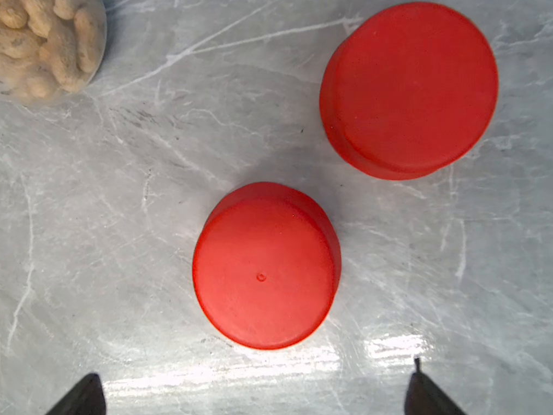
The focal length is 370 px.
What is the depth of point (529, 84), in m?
0.17
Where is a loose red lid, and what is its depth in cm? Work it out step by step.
Pixel: (267, 266)
Endpoints: (198, 241), (335, 293)
Span in pixels = √((335 − 198)² + (293 − 241)²) = 147 px
True span ≈ 6.5 cm
Distance = focal length × true span ÷ span in pixels = 370 × 6.5 ÷ 147 = 16.4 cm
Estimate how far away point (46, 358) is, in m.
0.21
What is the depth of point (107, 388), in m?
0.21
